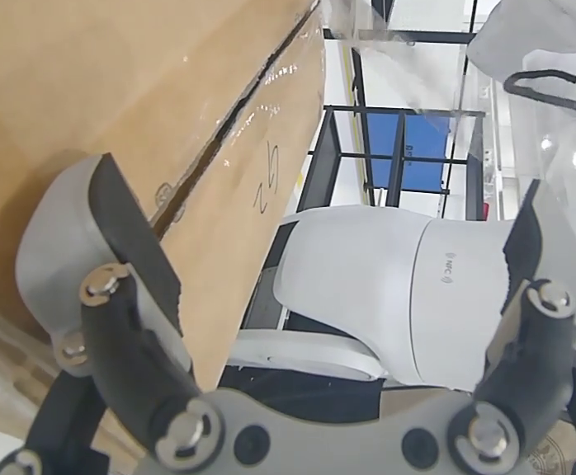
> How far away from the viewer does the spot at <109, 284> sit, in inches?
It's about 3.4 in away.
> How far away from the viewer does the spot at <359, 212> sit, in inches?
It's about 22.0 in away.
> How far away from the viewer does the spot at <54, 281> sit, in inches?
It's about 3.6 in away.
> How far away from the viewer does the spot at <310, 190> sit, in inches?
It's about 67.0 in away.
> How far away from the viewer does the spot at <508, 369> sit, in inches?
It's about 2.8 in away.
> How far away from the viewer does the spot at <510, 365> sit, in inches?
It's about 2.8 in away.
